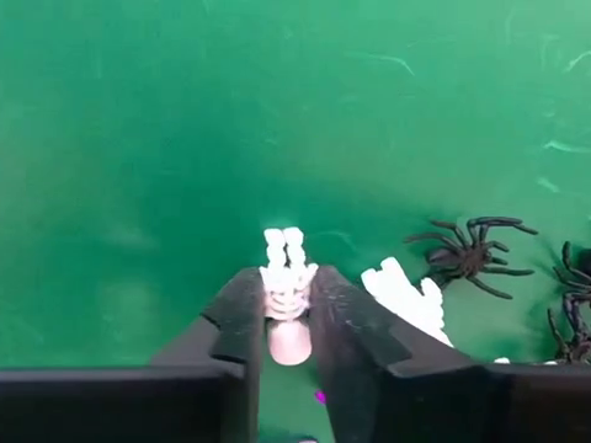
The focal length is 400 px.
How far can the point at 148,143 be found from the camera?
96 mm

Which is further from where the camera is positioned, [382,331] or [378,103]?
[378,103]

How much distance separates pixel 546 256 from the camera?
12.1 cm

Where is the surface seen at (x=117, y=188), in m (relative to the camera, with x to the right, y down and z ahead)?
(-0.044, -0.008, 0.096)

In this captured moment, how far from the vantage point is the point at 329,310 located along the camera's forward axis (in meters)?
0.084

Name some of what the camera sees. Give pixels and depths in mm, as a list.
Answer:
- white skeleton (285, 277): 103 mm

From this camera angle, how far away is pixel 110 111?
0.093 metres

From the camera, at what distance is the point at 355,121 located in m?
0.105

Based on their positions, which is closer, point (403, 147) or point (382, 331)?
point (382, 331)

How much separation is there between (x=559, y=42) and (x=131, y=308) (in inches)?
5.24

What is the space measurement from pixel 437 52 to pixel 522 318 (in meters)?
0.080

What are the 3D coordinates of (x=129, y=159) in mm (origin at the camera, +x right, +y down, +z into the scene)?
(-41, -15, 95)

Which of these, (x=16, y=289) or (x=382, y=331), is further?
(x=16, y=289)

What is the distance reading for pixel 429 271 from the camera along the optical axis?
0.115m

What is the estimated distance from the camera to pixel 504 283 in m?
0.120

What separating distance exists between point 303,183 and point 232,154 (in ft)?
0.065

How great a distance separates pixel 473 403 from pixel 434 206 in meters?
0.077

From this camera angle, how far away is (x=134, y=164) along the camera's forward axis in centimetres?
9.6
